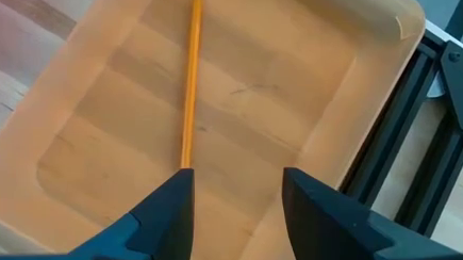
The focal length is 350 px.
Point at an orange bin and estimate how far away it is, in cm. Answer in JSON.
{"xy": [363, 48], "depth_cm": 28.9}
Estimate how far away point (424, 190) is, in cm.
28.3
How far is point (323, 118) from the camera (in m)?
0.286
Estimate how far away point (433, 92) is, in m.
0.281
